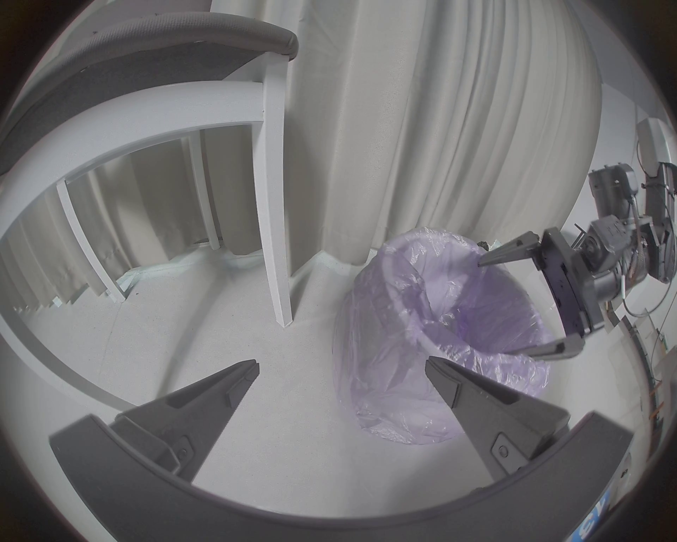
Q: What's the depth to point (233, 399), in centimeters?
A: Approximately 6.7 centimeters.
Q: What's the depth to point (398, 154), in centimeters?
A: Approximately 41.4 centimeters.
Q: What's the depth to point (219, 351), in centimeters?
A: Approximately 31.1 centimeters.
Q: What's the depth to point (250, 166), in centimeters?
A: Approximately 34.1 centimeters.
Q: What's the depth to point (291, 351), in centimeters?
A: Approximately 34.3 centimeters.
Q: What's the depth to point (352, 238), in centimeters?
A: Approximately 48.0 centimeters.
